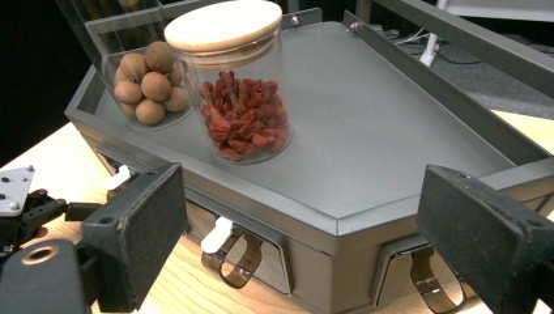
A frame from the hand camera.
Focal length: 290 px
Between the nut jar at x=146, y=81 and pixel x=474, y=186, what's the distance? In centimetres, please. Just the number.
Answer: 22.2
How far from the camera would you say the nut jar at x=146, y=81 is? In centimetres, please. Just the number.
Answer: 22.1
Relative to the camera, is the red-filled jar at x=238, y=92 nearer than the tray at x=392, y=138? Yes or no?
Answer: yes
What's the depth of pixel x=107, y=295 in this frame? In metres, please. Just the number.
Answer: 0.064
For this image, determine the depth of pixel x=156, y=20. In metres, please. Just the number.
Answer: 0.202
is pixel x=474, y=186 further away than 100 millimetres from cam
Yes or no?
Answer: no
